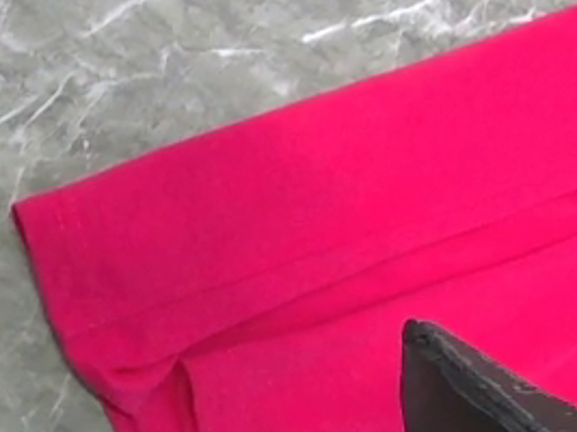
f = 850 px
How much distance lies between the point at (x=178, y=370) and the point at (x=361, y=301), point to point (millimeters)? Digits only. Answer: 95
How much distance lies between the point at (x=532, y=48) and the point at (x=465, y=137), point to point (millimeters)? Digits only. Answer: 69
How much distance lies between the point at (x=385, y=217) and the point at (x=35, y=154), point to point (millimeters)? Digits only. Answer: 164
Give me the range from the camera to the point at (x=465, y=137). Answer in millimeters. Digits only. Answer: 429
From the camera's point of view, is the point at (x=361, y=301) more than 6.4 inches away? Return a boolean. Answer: true
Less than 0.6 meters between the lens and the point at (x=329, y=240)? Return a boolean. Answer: true
